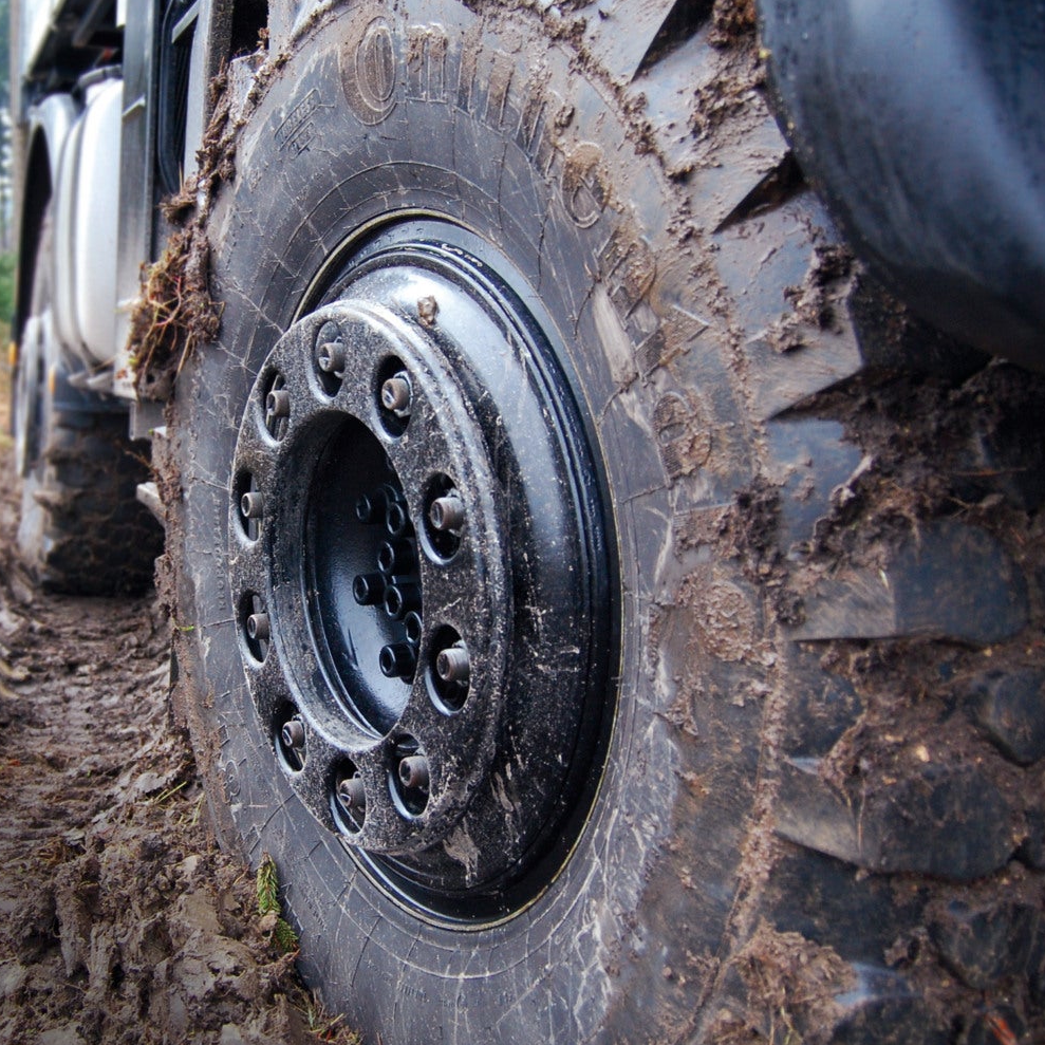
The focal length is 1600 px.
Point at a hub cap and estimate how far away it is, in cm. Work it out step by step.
Location: (427, 574)
Edge pixels: (402, 229), (460, 917)
Apparent size = sqrt((460 - 402)**2 + (917 - 229)**2) = 690 px
Real size ~ 62.3 cm
Depth = focal length * real size / apparent size = 1600 * 62.3 / 690 = 144.5 cm
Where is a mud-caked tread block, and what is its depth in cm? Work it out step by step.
Location: (925, 591)
Edge pixels: (804, 610), (1022, 578)
Apparent size = sqrt((1022 - 804)**2 + (610 - 578)**2) = 220 px
Real size ~ 14.8 cm
Depth = focal length * real size / apparent size = 1600 * 14.8 / 220 = 107.6 cm
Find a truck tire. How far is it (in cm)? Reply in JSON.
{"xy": [660, 578], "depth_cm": 120.7}
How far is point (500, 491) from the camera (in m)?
1.347
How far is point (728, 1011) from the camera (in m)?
1.150
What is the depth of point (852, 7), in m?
0.969
